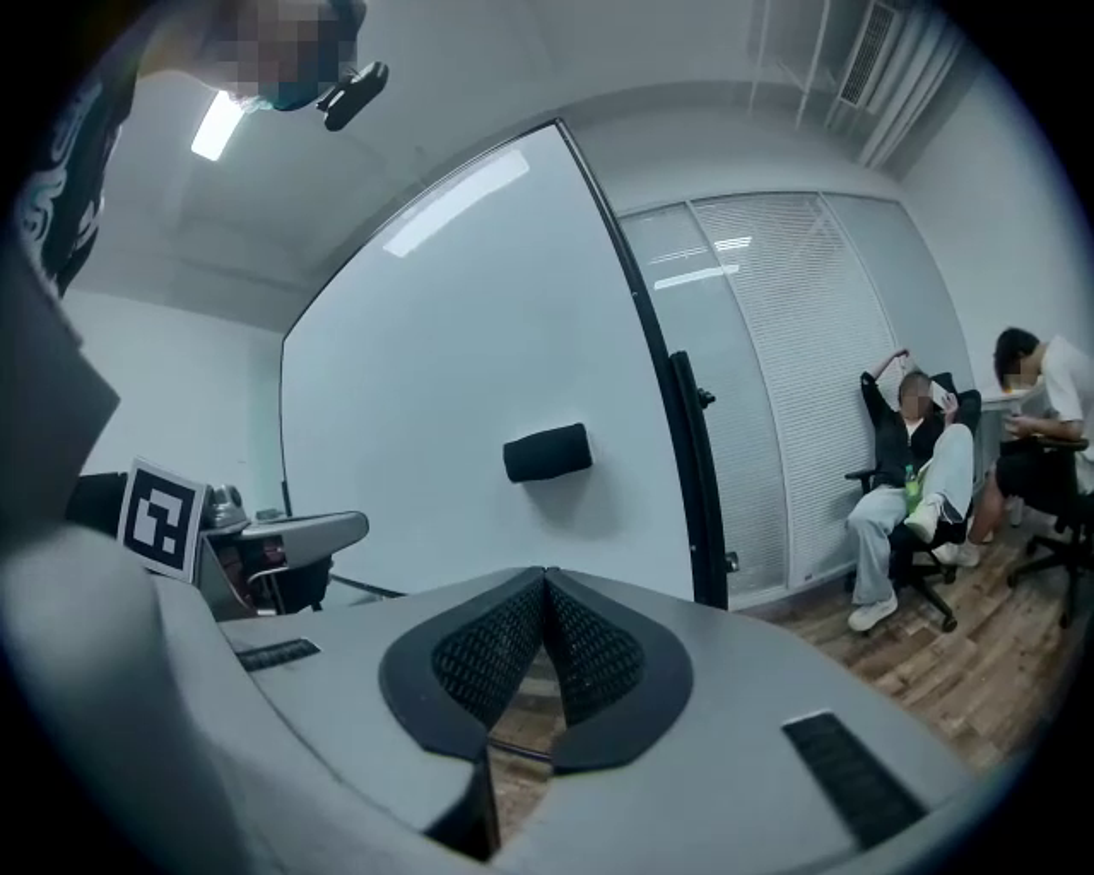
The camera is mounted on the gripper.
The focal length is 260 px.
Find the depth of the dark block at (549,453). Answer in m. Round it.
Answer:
approx. 0.29 meters
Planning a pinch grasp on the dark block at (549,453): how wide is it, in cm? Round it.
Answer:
approx. 5 centimeters
